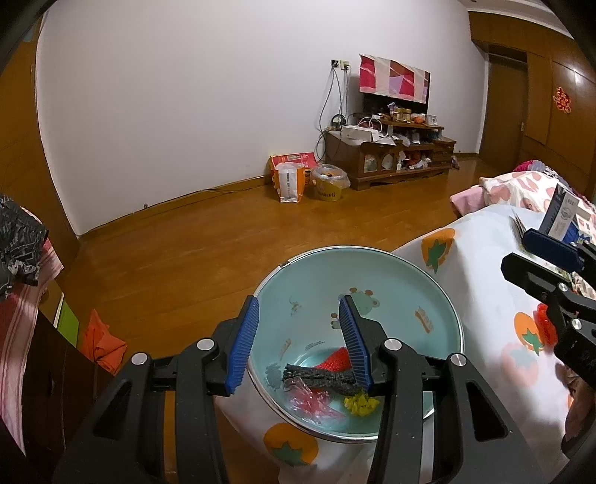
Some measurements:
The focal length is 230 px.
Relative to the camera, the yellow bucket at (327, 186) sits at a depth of 154 cm.
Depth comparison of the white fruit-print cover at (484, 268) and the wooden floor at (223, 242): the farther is the wooden floor.
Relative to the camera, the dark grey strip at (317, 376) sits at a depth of 29 cm.
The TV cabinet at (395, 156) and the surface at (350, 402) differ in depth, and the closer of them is the surface at (350, 402).
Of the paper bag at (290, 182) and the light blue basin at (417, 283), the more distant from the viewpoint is the paper bag.
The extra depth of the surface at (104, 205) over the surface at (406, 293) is 108 cm.
